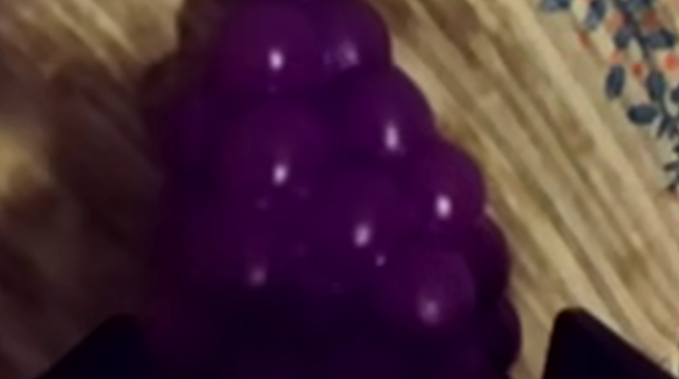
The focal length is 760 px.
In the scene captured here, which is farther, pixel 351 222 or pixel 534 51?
pixel 534 51

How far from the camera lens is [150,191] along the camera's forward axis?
0.507 ft

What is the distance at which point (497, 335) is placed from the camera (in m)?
0.124

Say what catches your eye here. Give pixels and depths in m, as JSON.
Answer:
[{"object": "grapes", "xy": [329, 185], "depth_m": 0.113}]

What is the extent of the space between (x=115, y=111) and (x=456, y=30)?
0.239ft

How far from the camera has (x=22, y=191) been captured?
148mm

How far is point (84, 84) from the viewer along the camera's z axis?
0.146 metres

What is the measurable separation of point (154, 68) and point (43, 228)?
0.041 metres

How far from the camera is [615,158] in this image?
16.9 cm

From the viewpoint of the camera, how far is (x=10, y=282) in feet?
0.500

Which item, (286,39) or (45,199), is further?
(45,199)

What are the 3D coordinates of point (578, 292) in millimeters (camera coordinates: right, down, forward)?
(59, 26, 179)

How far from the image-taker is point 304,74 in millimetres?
116

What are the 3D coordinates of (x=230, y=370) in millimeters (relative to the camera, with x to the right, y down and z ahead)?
(-17, 28, 113)

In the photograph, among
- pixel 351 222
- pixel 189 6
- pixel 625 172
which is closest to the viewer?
pixel 351 222

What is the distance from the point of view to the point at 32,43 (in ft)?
0.462
